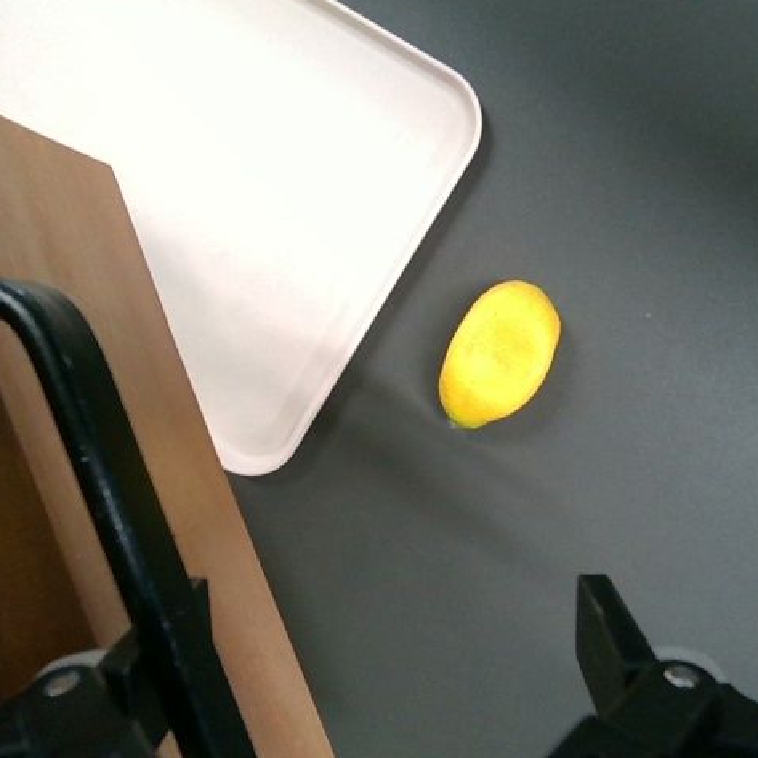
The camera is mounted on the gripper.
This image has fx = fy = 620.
[request] The beige tray located at (229, 181) is fixed in place; which horizontal direction should the yellow lemon be shifted to reach it?
[reply] left
[request] in this photo, which way does the yellow lemon have to slide to end up at the thin black bar handle: right or left?
[reply] left
[request] Judging by depth from the camera, is the thin black bar handle closer or farther than the beige tray located at (229, 181)?
[reply] closer
[request] Is the yellow lemon narrow enough for the fingers, given they open to 0.03 m? (Y/N)
[reply] N
[request] With respect to the beige tray located at (229, 181), does the yellow lemon appear down or up in the frame?
[reply] down
[request] Would you say the thin black bar handle is farther from the viewer than the yellow lemon, or closer to the viewer?
[reply] closer
